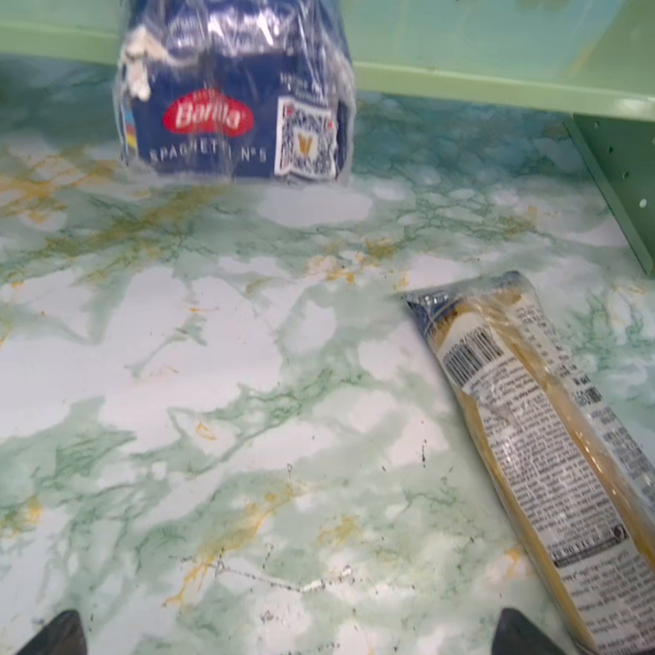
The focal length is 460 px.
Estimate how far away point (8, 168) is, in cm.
30.0
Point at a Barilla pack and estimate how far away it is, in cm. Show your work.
Pixel: (233, 96)
Opposite edges: (115, 85), (354, 85)
Apparent size = 354 - 115 = 239 px
Real size ≈ 5.9 cm
Depth = focal length * real size / apparent size = 460 * 5.9 / 239 = 11.4 cm
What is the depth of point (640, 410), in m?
0.287
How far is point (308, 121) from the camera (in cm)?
12.4
